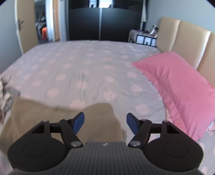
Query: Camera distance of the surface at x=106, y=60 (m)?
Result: It's about 0.843 m away.
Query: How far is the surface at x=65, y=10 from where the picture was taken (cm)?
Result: 157.8 cm from the camera.
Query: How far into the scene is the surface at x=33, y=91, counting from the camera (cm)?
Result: Its depth is about 52.3 cm.
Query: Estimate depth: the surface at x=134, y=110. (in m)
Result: Approximately 0.479 m.
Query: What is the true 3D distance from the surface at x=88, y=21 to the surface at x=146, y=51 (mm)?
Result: Straight line: 1554 mm.
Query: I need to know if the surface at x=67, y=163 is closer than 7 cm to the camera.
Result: Yes
